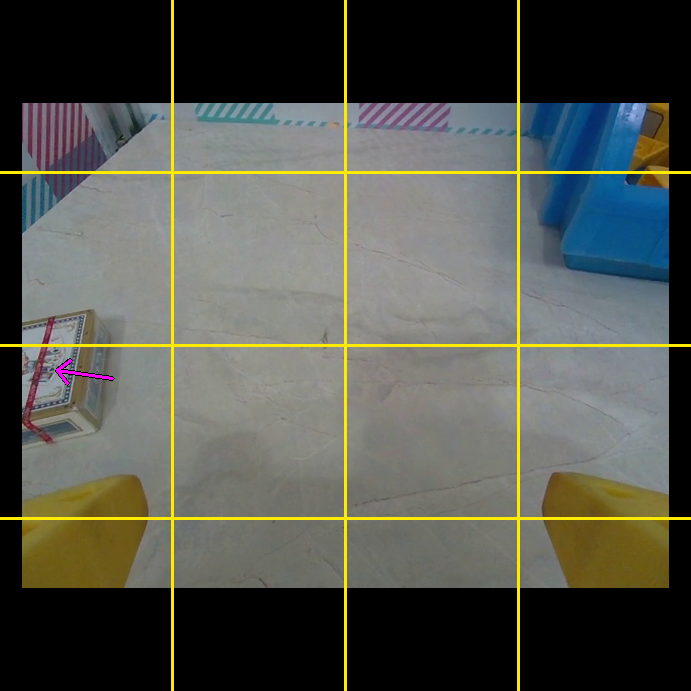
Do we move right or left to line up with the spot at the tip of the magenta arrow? For the spot at the tip of the magenta arrow, it's left.
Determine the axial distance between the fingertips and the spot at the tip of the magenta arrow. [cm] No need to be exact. Looks like 8 centimetres.
